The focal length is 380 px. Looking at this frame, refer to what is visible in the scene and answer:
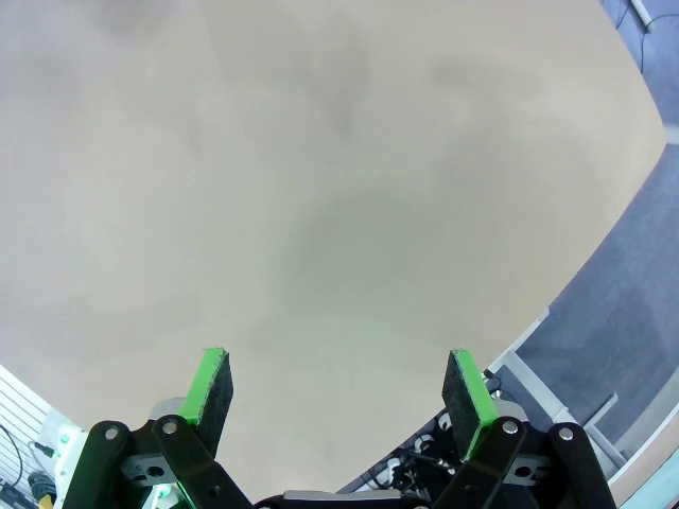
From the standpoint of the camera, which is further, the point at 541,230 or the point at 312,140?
the point at 541,230

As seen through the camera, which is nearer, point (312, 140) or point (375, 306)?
point (312, 140)

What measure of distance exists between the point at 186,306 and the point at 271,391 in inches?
3.77

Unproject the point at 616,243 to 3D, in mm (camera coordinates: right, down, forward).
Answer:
(1185, -91, 1347)

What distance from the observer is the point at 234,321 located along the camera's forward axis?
26.7 cm

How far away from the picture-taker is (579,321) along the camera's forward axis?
1.450 meters

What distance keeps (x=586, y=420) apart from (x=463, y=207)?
215.7cm

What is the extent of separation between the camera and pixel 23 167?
20.1 centimetres

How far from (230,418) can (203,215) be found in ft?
0.558

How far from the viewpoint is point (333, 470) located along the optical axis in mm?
333

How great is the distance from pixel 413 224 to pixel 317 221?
67 millimetres

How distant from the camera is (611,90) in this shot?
0.251 metres

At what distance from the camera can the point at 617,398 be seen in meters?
1.715

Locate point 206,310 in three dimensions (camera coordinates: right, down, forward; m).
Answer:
(-0.096, 0.032, 0.260)

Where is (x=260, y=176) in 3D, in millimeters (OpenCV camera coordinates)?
(-51, -56, 237)

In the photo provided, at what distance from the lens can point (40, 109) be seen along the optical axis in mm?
192

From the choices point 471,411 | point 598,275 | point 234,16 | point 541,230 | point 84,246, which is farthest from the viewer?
point 598,275

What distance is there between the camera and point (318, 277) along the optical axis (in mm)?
266

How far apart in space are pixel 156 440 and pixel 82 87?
0.768 feet

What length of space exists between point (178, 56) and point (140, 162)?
2.87 inches

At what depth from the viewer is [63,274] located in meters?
0.232

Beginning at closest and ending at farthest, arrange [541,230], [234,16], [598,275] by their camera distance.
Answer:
[234,16] < [541,230] < [598,275]

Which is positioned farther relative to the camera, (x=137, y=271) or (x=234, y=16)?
(x=137, y=271)
